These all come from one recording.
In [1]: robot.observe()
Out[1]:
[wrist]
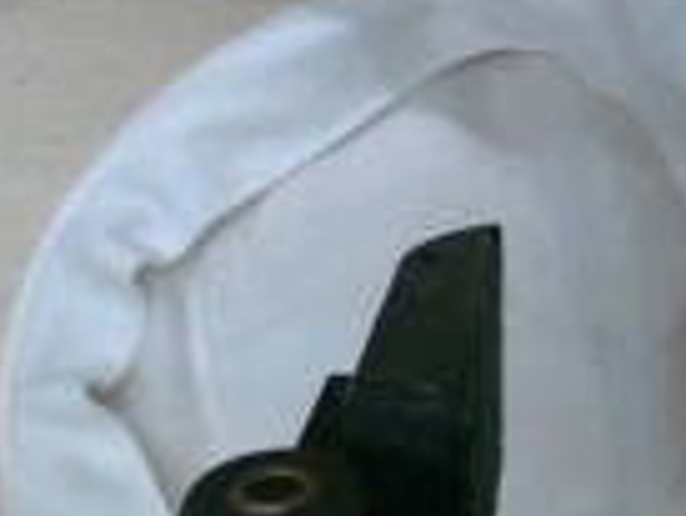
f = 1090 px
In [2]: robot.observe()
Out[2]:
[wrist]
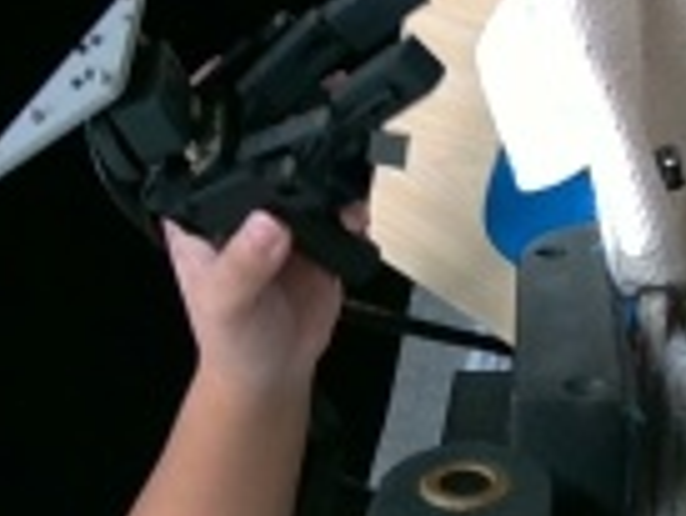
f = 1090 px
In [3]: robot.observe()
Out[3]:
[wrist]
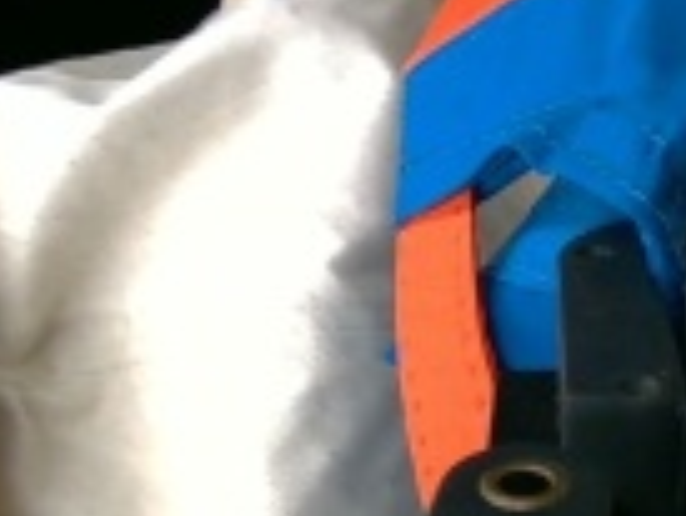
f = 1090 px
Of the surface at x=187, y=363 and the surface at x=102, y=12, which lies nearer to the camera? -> The surface at x=187, y=363
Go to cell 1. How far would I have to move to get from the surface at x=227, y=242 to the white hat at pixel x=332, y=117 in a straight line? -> 3.6 centimetres
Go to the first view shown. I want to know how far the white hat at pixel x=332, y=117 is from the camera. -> 25.2 centimetres
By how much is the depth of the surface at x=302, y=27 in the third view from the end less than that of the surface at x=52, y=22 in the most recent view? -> 111.0 centimetres
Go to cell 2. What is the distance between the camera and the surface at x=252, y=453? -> 55.4 centimetres
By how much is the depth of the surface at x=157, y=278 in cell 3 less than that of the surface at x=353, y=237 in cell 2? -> 24.1 centimetres
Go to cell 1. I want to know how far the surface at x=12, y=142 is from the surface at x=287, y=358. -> 7.5 centimetres
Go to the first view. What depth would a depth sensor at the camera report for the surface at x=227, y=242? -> 25.2 centimetres
